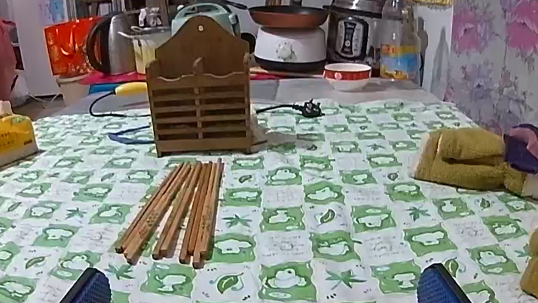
If you stood beside the camera facing the same way as the lens, which side is the yellow tissue pack on, left or right?
=> left
Moving the yellow tissue pack which way, left or right, would make it more off-centre in the picture?
=> left
